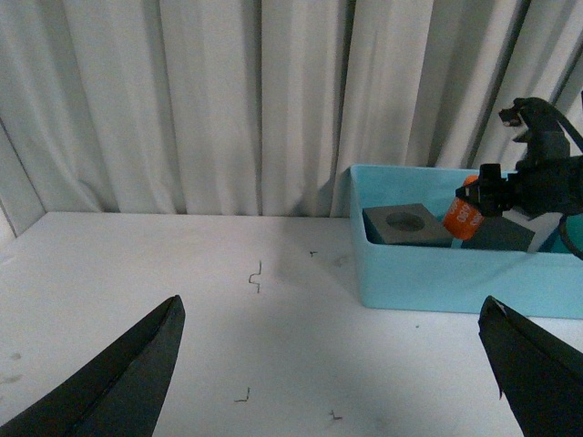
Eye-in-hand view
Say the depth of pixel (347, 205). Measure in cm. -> 63.7 cm
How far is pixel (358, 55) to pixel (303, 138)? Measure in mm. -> 142 mm
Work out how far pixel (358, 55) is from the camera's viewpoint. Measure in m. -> 0.494 m
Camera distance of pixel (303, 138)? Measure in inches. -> 22.4 in
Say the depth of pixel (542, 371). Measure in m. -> 0.077 m
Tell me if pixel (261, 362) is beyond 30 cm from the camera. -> yes
